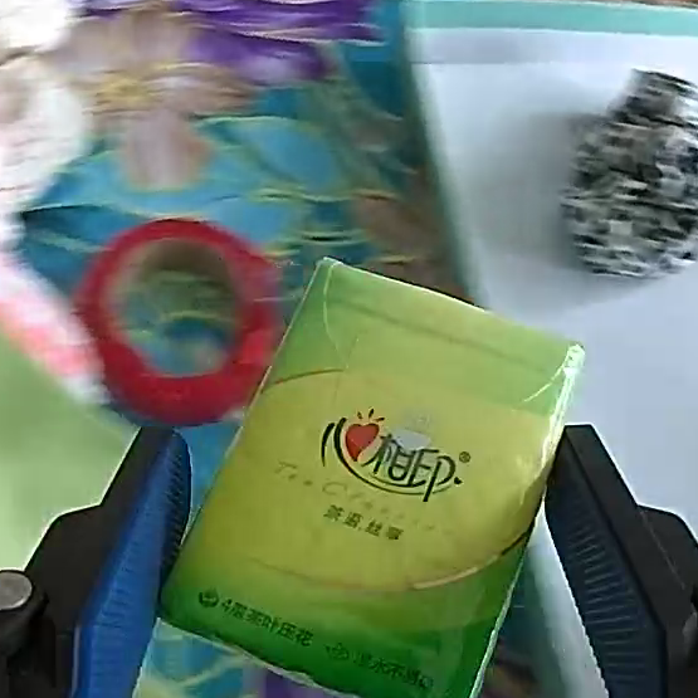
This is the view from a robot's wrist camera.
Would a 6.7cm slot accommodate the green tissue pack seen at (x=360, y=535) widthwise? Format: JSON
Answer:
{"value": true}
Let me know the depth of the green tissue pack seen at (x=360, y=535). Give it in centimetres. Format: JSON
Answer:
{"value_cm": 10.0}
